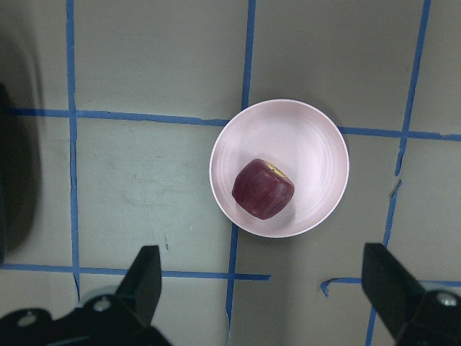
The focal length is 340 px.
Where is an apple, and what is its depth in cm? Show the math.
Position in the image: (263, 190)
Edges: (241, 171), (283, 207)
Size in the image = √((283 - 241)² + (207 - 171)²) = 55 px
Actual size ≈ 7.2 cm
Distance from the camera = focal length · actual size / size in the image = 340 · 7.2 / 55 = 44.5 cm
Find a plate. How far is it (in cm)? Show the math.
Position in the image: (289, 133)
Edges: (229, 218), (329, 118)
Size in the image = √((329 - 229)² + (218 - 118)²) = 141 px
Actual size ≈ 19.6 cm
Distance from the camera = focal length · actual size / size in the image = 340 · 19.6 / 141 = 47.3 cm
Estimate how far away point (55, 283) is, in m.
0.517
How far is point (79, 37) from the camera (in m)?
0.448
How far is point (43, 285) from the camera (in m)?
0.517
